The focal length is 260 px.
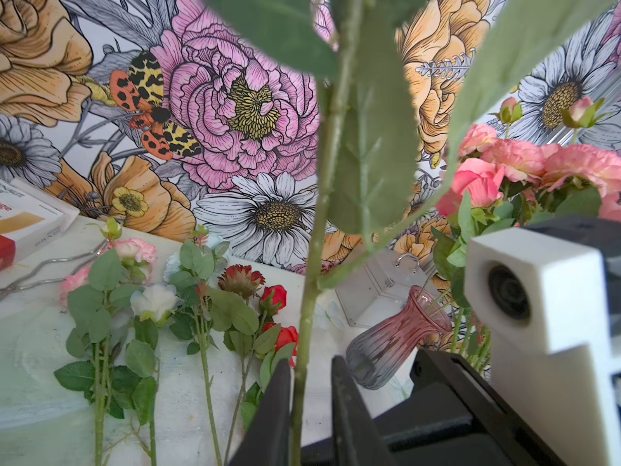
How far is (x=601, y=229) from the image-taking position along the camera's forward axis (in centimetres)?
7.9

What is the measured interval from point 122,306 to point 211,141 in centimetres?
28.0

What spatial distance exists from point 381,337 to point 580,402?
1.613 ft

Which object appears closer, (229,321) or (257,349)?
(257,349)

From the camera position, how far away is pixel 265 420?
0.068 metres

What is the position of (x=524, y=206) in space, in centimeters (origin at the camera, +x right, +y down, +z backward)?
(26.2, -3.1, -31.5)

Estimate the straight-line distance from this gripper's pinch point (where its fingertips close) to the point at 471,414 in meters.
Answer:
0.070

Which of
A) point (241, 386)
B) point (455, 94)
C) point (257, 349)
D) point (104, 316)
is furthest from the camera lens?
point (455, 94)

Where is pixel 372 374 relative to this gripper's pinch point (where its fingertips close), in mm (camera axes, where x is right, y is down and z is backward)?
(129, 230, -458)

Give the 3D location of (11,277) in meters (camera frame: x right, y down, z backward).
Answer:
(-0.389, 0.054, -0.346)

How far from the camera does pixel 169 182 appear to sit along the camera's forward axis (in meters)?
0.492

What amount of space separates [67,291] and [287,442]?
15.78 inches

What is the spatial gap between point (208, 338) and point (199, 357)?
28 mm

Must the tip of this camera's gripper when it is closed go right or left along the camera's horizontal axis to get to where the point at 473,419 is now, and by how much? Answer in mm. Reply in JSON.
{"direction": "right", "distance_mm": 65}

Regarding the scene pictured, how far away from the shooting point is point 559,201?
11.79 inches

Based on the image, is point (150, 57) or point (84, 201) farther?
point (84, 201)

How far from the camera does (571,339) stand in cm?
7.4

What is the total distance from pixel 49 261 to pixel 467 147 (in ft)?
2.014

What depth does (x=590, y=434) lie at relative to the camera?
80 millimetres

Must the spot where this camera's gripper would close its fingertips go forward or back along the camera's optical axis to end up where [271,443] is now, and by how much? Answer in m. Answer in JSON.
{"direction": "back", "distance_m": 0.034}

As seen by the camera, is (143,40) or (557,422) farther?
(143,40)

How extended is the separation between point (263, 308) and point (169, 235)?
25.1cm

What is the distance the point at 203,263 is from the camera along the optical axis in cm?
47.2

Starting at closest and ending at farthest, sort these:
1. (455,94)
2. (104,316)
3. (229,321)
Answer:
1. (104,316)
2. (229,321)
3. (455,94)

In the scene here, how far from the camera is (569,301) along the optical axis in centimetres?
7.1

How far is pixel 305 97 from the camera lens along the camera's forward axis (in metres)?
0.464

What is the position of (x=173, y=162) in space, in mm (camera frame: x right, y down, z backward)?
(-247, -119, -473)
